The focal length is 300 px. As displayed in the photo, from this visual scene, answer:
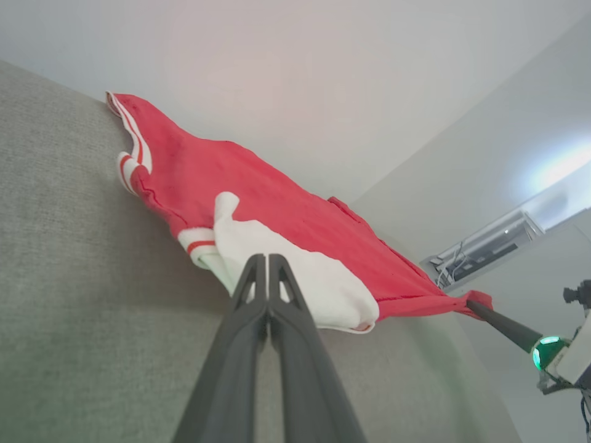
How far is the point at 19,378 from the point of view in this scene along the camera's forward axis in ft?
0.350

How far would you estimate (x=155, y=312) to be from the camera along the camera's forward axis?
0.523 feet

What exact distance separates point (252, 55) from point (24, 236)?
0.360 metres

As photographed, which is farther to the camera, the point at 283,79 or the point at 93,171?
the point at 283,79

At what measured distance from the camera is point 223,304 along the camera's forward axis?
0.193 m

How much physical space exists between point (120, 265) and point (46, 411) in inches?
2.90

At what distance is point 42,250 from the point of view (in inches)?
5.45

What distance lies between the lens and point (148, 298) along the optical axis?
6.36 inches

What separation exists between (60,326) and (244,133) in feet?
1.388

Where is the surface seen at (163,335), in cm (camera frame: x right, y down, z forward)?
(-7.0, 6.0, 15.6)

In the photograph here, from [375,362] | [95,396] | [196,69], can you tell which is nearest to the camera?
[95,396]

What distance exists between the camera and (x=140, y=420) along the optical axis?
128 millimetres

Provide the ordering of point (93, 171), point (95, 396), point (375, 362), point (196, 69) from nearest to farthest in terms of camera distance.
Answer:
1. point (95, 396)
2. point (93, 171)
3. point (375, 362)
4. point (196, 69)

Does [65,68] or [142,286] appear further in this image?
[65,68]

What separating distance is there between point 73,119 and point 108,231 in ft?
0.341

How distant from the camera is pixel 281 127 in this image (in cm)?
52.4

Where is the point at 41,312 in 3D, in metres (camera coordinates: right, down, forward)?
(-0.112, 0.041, 0.124)

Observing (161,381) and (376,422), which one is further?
(376,422)

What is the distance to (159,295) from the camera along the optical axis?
167mm

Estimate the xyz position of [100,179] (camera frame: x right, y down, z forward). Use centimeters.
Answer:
(-12.8, -2.7, 18.8)

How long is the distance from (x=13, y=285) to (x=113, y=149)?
0.123 m

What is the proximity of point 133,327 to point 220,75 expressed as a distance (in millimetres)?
362

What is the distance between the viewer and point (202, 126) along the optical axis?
0.458 m
